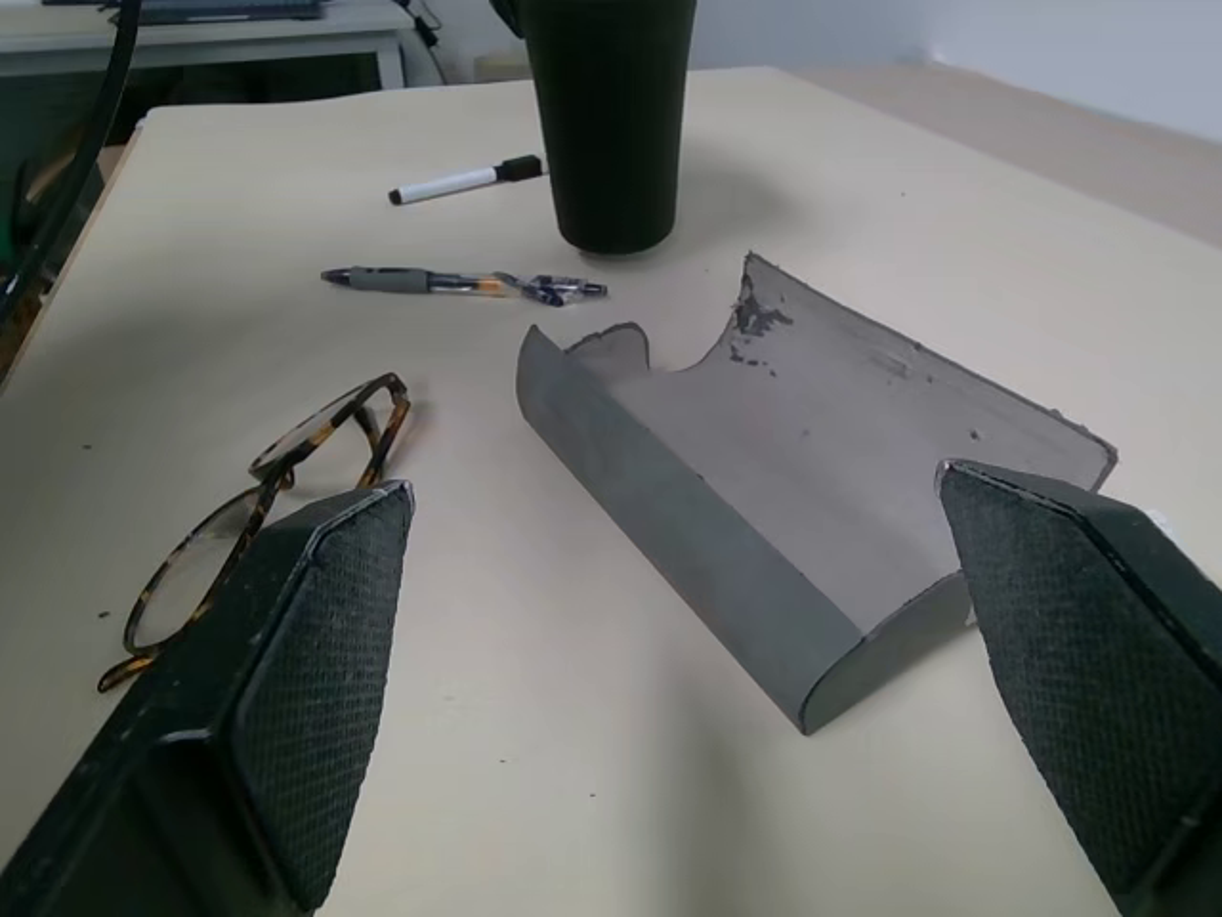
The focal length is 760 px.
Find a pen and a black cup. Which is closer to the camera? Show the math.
Pen: pixel (545, 287), depth ~ 34.9 cm
Black cup: pixel (608, 58), depth ~ 30.4 cm
Comparison: 30.4 < 34.9
Answer: black cup
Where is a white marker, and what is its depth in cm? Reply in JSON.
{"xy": [524, 170], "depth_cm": 48.1}
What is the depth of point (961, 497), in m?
0.098
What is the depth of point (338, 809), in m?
0.073
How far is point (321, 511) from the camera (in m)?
0.082
